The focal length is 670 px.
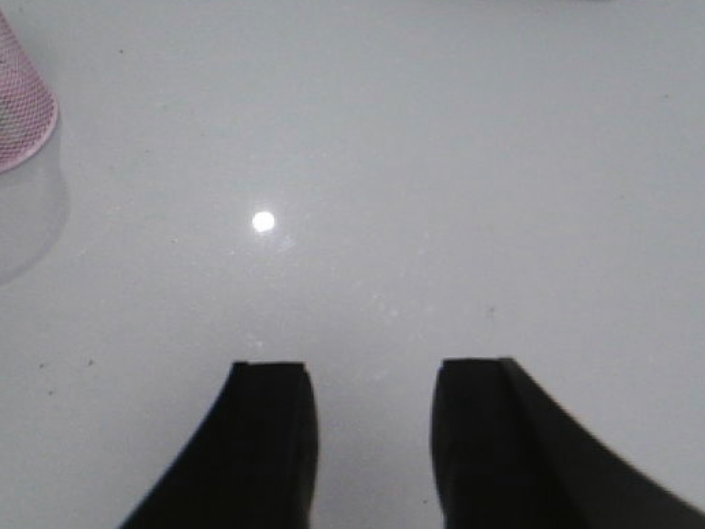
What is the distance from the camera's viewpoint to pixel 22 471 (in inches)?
12.31

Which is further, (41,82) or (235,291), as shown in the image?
(41,82)

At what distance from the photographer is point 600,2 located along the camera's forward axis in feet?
1.480

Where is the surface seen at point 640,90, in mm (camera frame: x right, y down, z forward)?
(178, -108, 412)

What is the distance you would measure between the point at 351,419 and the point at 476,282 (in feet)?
0.316

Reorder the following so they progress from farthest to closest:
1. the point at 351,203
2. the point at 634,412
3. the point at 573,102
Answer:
the point at 573,102, the point at 351,203, the point at 634,412

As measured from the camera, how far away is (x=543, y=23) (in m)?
0.442

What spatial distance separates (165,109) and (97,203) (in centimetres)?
7.5

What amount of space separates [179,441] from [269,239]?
113 mm

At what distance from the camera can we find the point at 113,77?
0.428 meters

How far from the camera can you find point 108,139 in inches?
15.88

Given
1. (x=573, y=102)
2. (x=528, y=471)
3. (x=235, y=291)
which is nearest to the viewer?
(x=528, y=471)

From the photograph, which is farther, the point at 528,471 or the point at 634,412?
the point at 634,412

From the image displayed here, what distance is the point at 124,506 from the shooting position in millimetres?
304

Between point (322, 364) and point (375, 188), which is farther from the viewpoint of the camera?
point (375, 188)

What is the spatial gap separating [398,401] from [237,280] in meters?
0.105

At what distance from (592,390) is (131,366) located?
22.3cm

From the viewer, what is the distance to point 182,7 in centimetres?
45.8

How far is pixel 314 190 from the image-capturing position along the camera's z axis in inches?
15.05

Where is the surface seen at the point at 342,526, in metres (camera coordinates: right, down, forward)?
(-0.004, 0.113, 0.298)

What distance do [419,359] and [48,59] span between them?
311mm

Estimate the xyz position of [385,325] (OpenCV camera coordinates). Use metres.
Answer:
(0.017, 0.031, 0.341)

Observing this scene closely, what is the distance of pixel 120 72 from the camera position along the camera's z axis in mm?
430
